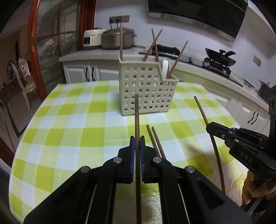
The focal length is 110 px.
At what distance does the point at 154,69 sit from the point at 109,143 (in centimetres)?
18.9

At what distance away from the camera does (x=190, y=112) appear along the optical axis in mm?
333

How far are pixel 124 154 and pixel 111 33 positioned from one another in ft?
3.030

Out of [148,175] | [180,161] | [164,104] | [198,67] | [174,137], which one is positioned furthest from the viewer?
[198,67]

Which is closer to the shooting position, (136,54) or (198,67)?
(198,67)

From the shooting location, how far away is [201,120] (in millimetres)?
300

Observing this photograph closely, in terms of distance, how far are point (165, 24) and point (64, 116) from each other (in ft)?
3.865

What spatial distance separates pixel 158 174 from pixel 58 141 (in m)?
0.252

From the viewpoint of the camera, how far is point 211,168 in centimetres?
17.7

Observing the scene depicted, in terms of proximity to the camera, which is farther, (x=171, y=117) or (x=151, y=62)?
(x=171, y=117)

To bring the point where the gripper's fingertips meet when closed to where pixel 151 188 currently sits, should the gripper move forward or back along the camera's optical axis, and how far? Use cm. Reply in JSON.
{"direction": "forward", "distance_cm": 2.3}

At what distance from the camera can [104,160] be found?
19.0 cm

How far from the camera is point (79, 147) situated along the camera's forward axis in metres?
0.203

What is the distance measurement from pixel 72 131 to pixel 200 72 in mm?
644

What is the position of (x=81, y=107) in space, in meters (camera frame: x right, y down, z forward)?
(-0.180, -0.019, 0.308)

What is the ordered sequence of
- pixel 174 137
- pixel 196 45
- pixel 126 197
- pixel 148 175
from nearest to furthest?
pixel 148 175 → pixel 126 197 → pixel 174 137 → pixel 196 45

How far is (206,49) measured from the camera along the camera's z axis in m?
0.629

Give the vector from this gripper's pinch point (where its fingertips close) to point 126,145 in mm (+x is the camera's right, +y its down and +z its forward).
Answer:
(-24, 35, 93)

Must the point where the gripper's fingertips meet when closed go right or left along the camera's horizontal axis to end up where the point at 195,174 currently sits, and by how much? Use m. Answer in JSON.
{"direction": "right", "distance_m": 0.039}

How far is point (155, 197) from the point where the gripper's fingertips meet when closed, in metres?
0.116

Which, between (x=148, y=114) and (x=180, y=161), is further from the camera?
(x=148, y=114)

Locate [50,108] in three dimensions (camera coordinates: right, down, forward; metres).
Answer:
(-0.319, -0.018, 0.291)

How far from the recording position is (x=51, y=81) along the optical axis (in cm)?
85.3

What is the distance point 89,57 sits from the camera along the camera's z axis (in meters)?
0.644

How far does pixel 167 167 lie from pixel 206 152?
21.7cm

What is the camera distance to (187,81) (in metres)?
0.560

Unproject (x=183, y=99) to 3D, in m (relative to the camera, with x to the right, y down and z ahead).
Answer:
(0.182, -0.054, 0.390)
